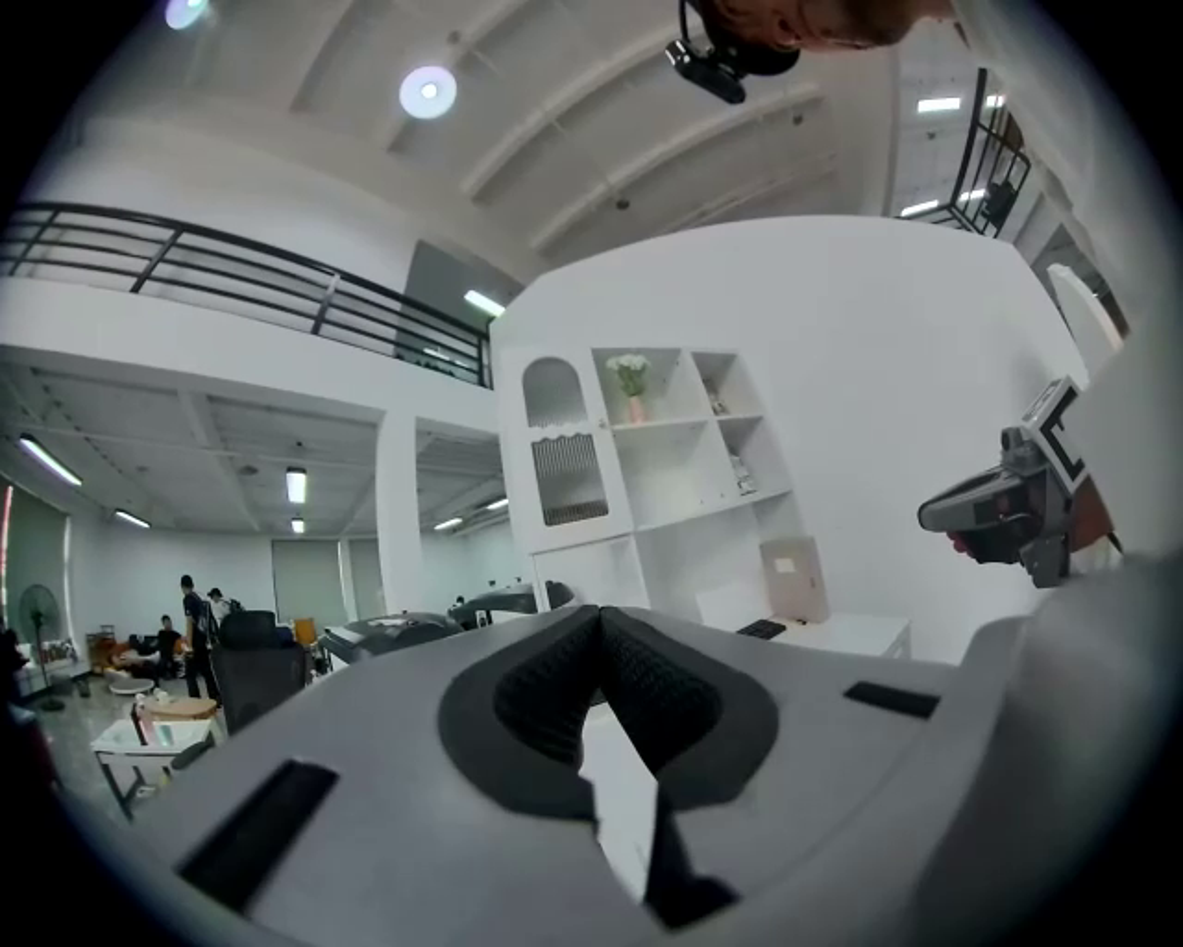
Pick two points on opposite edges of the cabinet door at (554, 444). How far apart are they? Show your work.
Physical size ≈ 31.8 cm
Edges: (503, 455), (610, 434)
Size in the image = sqrt((610 - 503)^2 + (455 - 434)^2) = 109 px
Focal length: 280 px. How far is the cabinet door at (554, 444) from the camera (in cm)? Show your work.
Depth = focal length * physical size / size in the image = 280 * 31.8 / 109 = 81.7 cm
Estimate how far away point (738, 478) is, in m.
1.103
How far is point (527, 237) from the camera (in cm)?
396.9
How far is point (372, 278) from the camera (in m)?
1.947
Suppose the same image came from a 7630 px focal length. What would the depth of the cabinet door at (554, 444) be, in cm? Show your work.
Depth = focal length * physical size / size in the image = 7630 * 31.8 / 109 = 2226.0 cm
